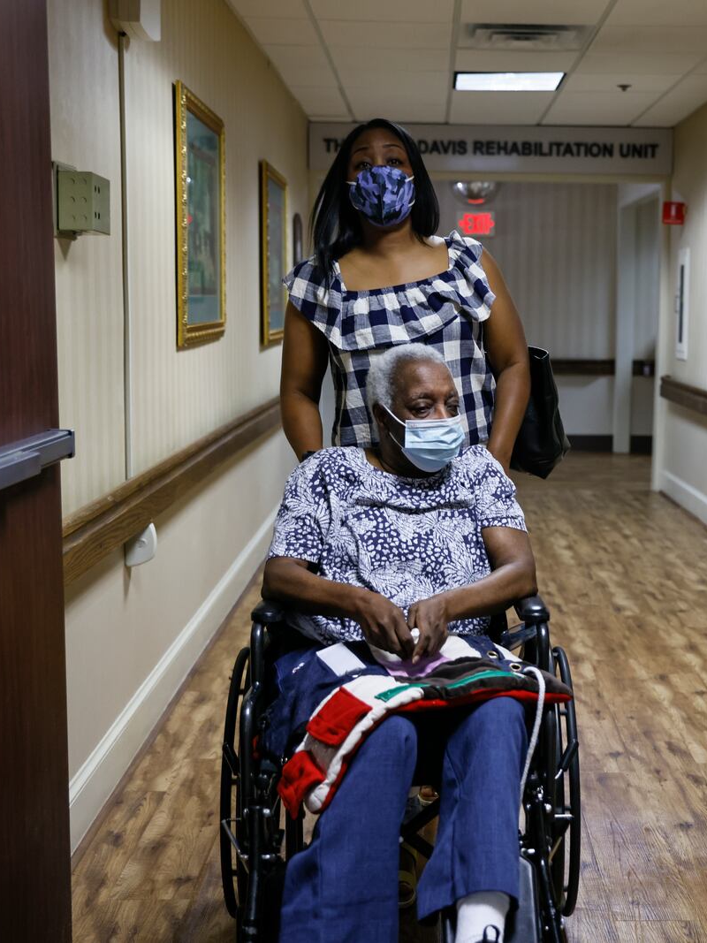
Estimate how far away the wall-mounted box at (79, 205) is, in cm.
273.4
